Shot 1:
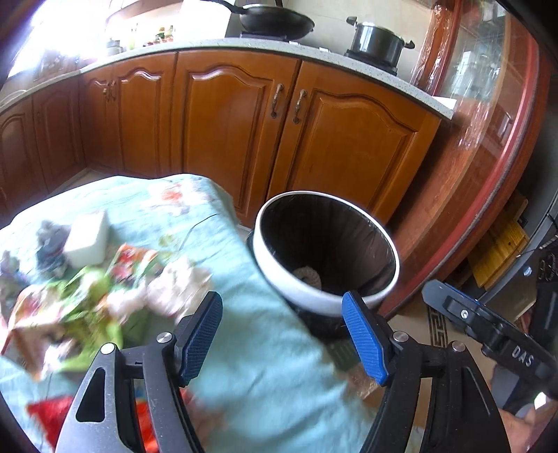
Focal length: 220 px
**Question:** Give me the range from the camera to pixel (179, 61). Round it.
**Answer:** about 21 inches

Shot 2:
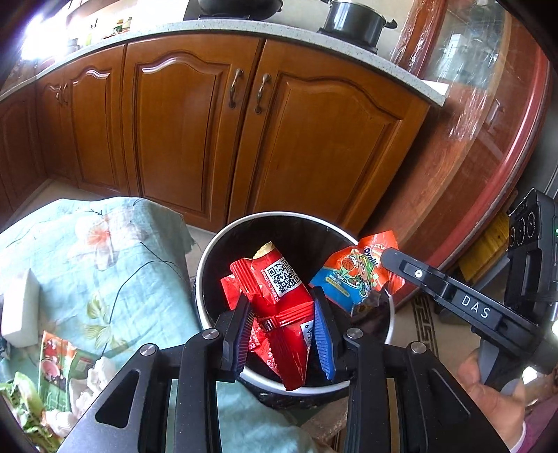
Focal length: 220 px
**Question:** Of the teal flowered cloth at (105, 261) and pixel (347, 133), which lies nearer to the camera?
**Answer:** the teal flowered cloth at (105, 261)

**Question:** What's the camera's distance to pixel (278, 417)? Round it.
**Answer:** about 5 inches

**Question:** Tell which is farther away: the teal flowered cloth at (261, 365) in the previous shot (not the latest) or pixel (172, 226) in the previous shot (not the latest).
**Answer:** pixel (172, 226) in the previous shot (not the latest)

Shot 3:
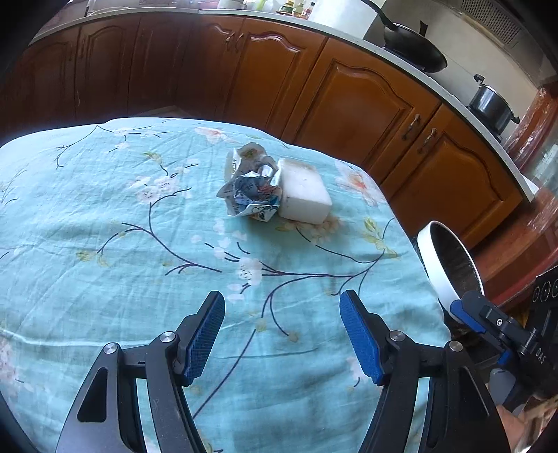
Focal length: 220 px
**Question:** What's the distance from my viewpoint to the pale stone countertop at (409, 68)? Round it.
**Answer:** about 18 inches

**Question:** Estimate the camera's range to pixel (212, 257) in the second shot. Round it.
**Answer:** about 8 inches

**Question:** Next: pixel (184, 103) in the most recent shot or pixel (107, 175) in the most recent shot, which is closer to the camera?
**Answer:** pixel (107, 175) in the most recent shot

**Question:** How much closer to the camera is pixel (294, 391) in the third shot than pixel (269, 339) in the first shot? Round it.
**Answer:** 2 inches

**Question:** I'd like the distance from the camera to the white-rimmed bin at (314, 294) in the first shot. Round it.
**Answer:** about 8 inches

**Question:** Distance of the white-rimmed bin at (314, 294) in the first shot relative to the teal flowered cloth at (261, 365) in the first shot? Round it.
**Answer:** about 3 inches

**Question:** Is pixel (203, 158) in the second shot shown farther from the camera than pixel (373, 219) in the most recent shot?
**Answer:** yes

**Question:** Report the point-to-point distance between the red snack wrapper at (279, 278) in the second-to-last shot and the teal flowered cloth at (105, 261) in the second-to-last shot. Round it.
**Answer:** about 7 inches

